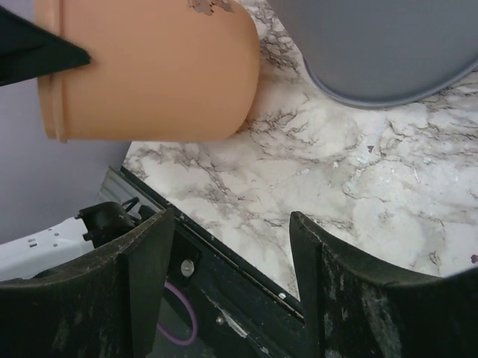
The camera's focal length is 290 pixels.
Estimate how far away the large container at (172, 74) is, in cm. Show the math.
Real size ≈ 22.1 cm
Edges: (69, 70), (258, 70)
Size in pixels = 258 - 69 = 189 px
Depth = focal length · real size / size in pixels = 290 · 22.1 / 189 = 33.9 cm
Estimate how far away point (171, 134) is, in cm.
39.1
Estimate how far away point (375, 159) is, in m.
0.347
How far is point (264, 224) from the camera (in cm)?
42.3
